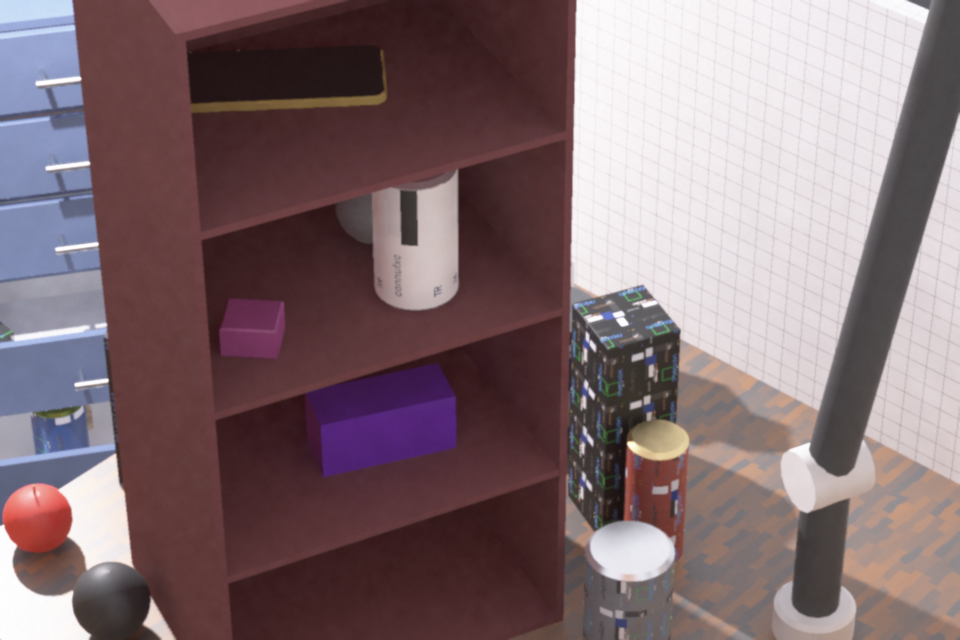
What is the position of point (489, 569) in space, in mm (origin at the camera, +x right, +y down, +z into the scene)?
(8, 218, 2401)

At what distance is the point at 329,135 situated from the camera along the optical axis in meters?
2.051

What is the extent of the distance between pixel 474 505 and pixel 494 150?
52.1cm

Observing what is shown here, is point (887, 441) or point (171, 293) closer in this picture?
point (171, 293)

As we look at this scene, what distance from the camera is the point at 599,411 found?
2.362m

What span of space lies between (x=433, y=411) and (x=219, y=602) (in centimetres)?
23.7

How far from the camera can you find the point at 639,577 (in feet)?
7.360

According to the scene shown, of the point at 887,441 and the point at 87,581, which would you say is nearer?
the point at 87,581

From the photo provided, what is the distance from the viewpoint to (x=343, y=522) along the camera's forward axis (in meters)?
2.202

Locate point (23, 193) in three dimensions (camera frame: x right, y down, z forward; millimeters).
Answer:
(-595, -165, 3581)

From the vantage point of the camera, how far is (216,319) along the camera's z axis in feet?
7.032

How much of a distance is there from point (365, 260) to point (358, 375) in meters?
0.142

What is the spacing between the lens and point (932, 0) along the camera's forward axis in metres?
1.868

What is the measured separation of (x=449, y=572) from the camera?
7.868ft

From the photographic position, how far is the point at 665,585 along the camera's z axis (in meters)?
2.264

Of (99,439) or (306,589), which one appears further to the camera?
(99,439)

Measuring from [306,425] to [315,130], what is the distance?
336 millimetres
